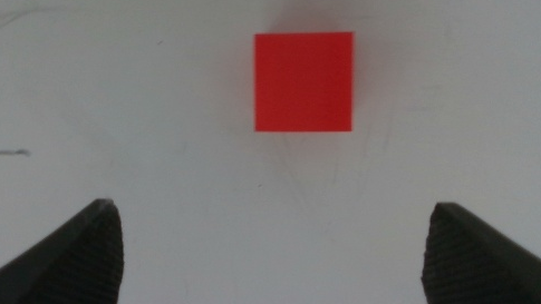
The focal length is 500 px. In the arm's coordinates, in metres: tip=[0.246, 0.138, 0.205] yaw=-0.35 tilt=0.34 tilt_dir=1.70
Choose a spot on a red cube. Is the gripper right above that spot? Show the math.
Red cube: at (303, 82)
Where the gripper would land: (307, 138)
Error right in the picture ≈ -0.001 m
Error up in the picture ≈ 0.034 m
Picture right, in the arm's axes = (cos(yaw), sin(yaw)) = (cos(-0.35), sin(-0.35)) = (0.939, -0.343)
Picture up, in the arm's axes = (-sin(yaw), cos(yaw)) = (0.343, 0.939)
Move = error right × picture right + error up × picture up = -0.001 × (0.939, -0.343) + 0.034 × (0.343, 0.939) = (0.011, 0.032) m
New position = tip + move = (0.246, 0.138) + (0.011, 0.032) = (0.257, 0.170) m
Length of the move = √(0.011² + 0.032²) = 0.034 m
Lined up (within 0.02 m)? 0.034 ≥ 0.02, so no
